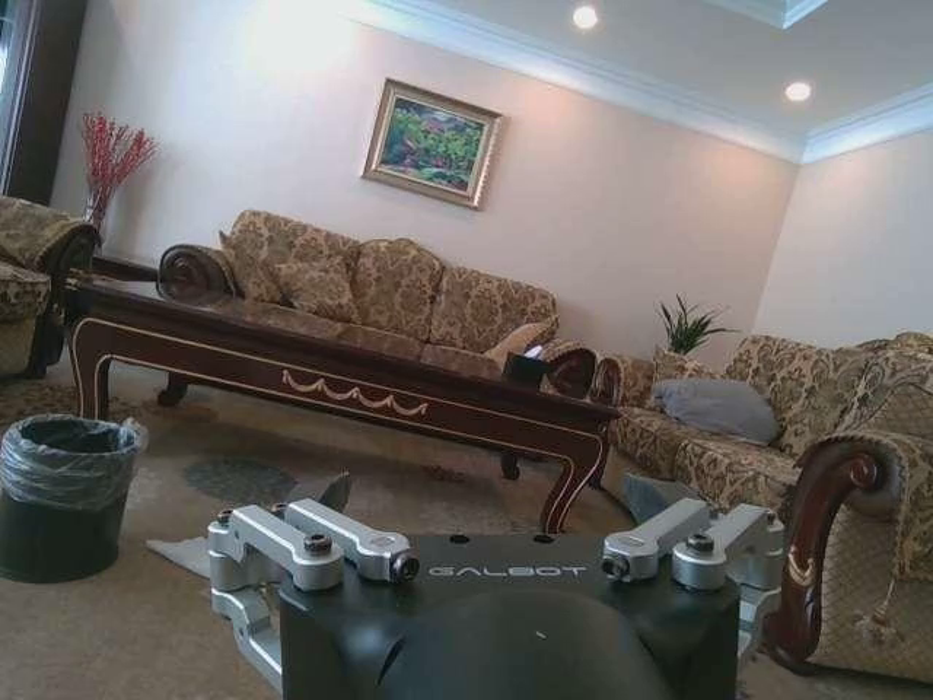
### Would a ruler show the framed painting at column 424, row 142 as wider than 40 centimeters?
Yes

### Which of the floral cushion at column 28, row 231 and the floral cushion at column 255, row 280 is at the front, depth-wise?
The floral cushion at column 28, row 231

